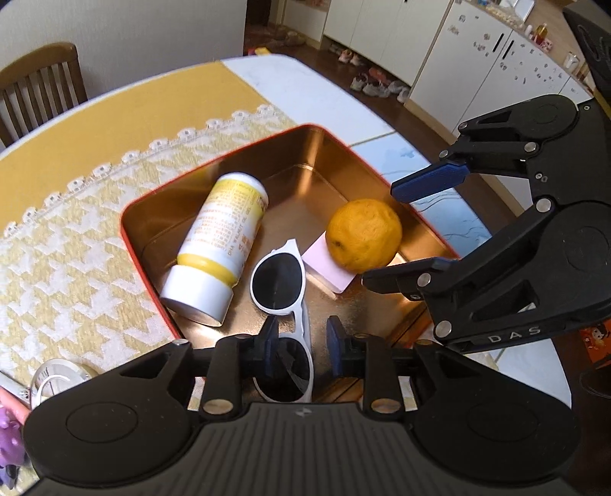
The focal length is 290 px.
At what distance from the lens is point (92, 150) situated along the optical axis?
0.818ft

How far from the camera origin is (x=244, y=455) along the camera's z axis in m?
0.045

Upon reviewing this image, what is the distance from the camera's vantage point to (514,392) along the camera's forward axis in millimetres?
53

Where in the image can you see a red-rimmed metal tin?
(133, 237)

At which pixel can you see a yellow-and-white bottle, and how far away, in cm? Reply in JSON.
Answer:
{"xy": [219, 244], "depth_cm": 17.1}

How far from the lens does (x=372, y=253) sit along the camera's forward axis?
7.09 inches

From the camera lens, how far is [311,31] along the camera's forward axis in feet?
6.472

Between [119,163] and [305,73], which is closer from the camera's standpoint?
[119,163]

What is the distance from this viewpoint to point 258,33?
2.013m

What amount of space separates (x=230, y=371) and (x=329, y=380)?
12.9 cm

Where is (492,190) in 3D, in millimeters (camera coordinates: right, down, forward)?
(1200, -408, 1491)

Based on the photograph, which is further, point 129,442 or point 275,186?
point 275,186

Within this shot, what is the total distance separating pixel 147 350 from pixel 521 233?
0.230 m

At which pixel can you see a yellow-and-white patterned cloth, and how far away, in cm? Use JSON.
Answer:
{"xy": [76, 244], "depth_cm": 20.0}

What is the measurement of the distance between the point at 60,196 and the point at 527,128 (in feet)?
1.279

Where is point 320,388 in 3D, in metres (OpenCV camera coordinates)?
(0.012, 0.093, 0.183)

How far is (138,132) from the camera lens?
27.2 centimetres

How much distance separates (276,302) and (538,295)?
0.155 m

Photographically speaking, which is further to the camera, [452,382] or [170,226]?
[170,226]

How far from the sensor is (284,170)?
0.838 feet

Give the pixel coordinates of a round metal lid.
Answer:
(57, 377)
